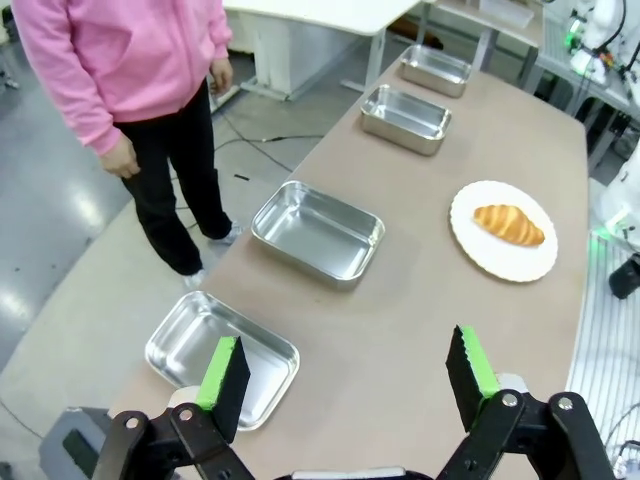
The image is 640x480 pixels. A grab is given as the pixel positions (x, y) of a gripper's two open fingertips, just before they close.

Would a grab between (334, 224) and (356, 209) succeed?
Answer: Yes

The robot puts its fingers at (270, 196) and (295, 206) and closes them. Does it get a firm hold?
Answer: Yes

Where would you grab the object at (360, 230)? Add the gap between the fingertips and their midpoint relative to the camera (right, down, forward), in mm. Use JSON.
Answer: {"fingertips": [[282, 276], [304, 255]], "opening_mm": 50, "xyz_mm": [-40, 30, 540]}

